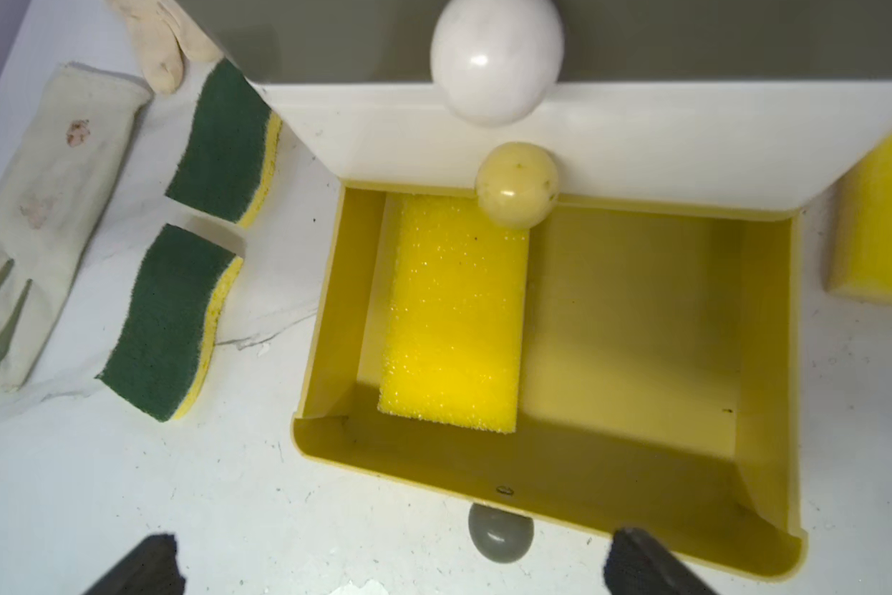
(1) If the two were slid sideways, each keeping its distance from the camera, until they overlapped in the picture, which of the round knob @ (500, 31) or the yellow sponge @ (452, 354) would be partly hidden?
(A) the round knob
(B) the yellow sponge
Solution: B
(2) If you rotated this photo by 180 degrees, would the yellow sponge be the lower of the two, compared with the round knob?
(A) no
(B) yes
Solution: A
